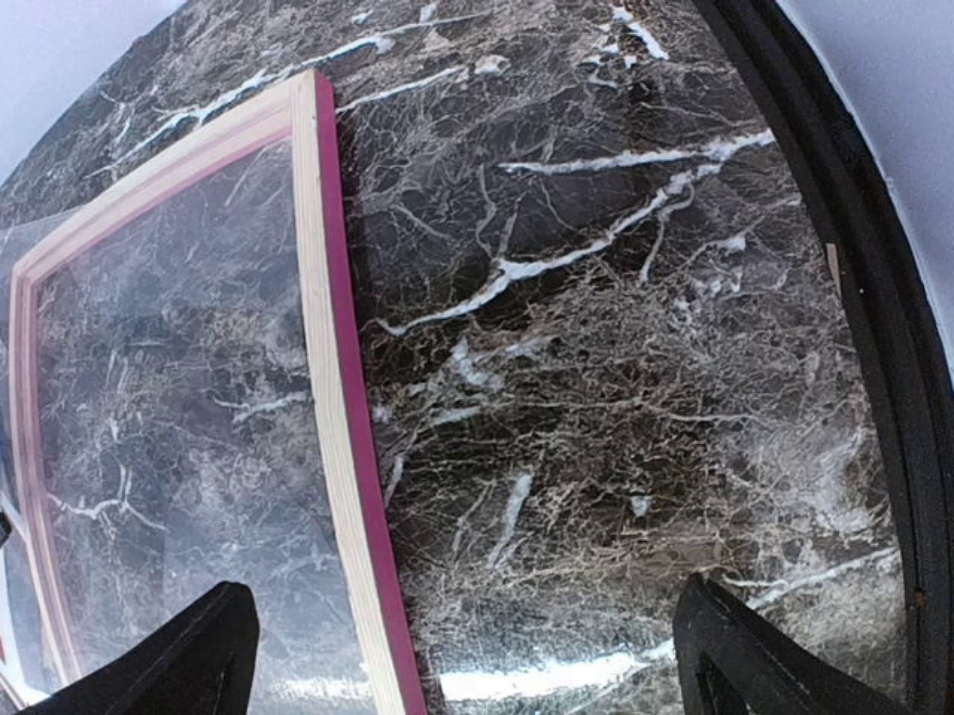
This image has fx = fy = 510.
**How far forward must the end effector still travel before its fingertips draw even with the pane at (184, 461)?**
13.8 cm.

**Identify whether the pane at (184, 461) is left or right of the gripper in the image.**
Left.

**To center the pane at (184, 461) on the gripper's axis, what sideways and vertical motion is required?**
15.4 cm left; 7.1 cm down.

